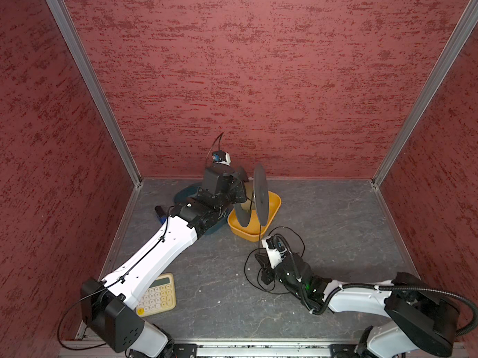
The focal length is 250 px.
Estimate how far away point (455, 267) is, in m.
0.805
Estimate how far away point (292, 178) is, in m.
1.260
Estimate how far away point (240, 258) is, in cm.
97.8
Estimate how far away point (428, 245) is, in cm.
93.2
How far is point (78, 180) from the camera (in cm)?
84.8
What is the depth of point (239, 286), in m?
0.901
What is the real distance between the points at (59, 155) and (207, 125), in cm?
51.7
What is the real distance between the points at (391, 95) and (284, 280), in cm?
78.8
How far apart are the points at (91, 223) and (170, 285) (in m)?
0.372
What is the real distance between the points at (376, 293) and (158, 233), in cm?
45.3
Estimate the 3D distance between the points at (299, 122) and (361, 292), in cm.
70.6
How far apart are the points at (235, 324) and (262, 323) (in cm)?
8.8
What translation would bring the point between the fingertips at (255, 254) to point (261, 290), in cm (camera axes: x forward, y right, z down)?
2.4, 1.9, 12.8
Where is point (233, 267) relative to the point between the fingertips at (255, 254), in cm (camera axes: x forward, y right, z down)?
10.1, -8.1, 6.8
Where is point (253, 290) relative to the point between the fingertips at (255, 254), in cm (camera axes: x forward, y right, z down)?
5.2, -0.8, 13.8
